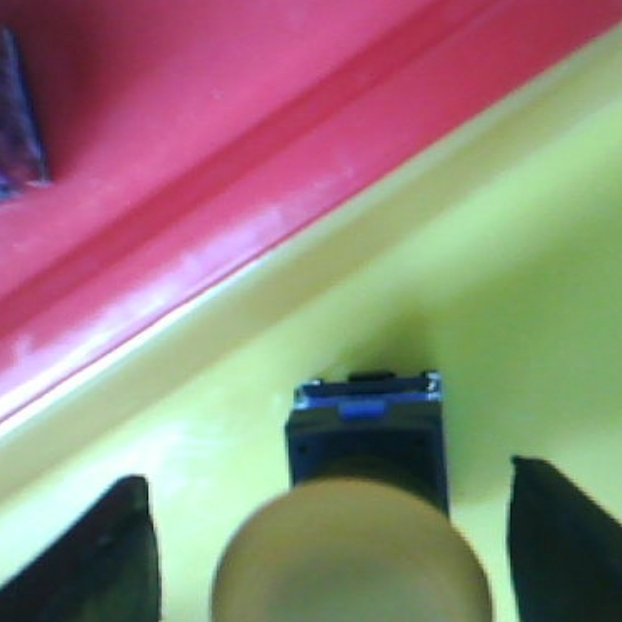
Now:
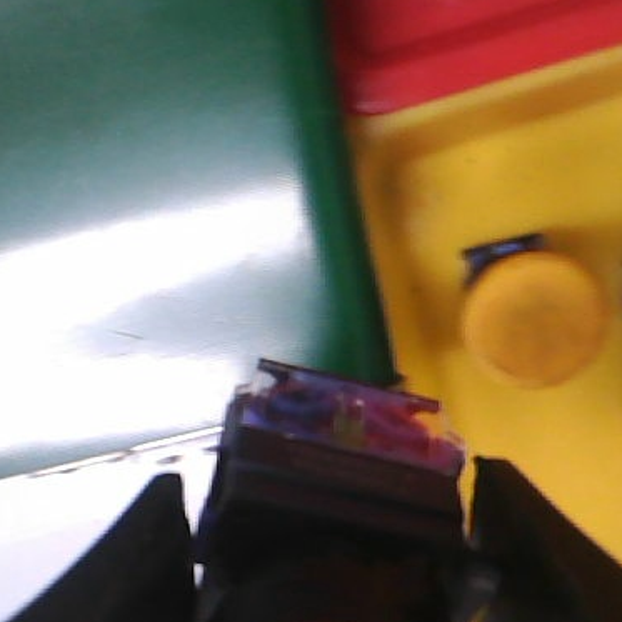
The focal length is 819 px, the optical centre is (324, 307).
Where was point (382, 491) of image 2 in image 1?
moved
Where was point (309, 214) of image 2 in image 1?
out of view
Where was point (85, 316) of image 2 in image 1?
out of view
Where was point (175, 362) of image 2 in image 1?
out of view
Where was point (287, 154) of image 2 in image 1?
out of view
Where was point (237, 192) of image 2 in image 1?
out of view
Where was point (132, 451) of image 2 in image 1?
out of view
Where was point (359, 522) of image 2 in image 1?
moved
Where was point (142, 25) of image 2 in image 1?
out of view
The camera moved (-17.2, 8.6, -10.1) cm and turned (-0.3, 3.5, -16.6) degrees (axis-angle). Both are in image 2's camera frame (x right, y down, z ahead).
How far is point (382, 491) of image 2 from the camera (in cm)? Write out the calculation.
Same point in image 1: it moved, so can't triangulate
Estimated depth ≈ 10.3 cm
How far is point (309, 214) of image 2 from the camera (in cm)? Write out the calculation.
Same point in image 1: out of view, so can't triangulate
Estimated depth ≈ 22.9 cm
